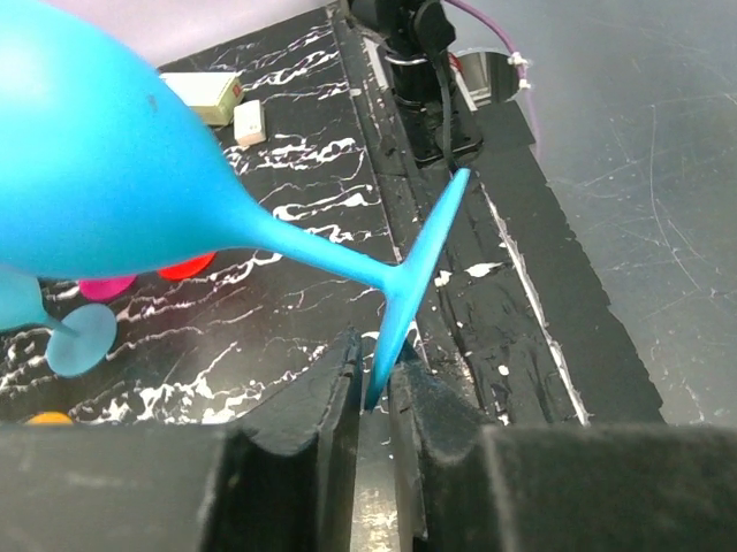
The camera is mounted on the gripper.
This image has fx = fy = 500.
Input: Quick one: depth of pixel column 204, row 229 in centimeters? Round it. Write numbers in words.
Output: Fourteen centimetres.
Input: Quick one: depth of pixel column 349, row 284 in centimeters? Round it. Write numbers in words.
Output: Forty-four centimetres.
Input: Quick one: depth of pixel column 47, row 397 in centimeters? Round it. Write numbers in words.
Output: Forty-six centimetres.
